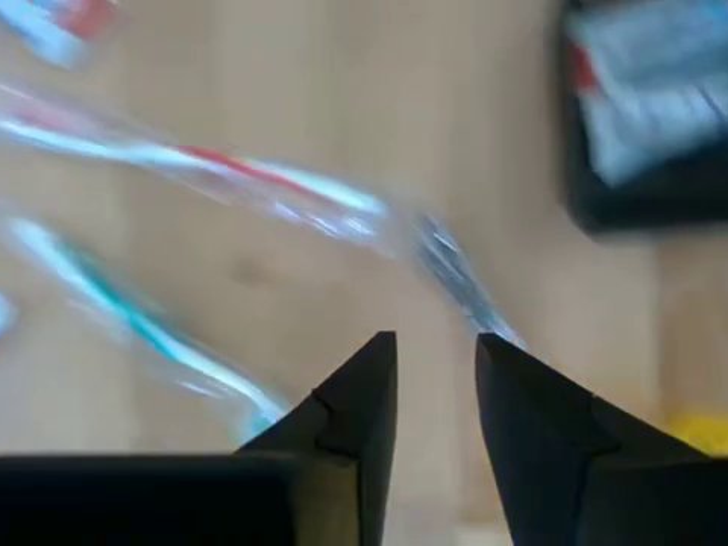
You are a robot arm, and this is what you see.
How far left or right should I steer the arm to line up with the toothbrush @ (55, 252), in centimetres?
Roughly 15.5 cm to the left for the toothbrush @ (55, 252).

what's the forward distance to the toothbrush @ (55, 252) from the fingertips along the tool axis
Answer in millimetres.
Roughly 100 mm ahead of the tips.

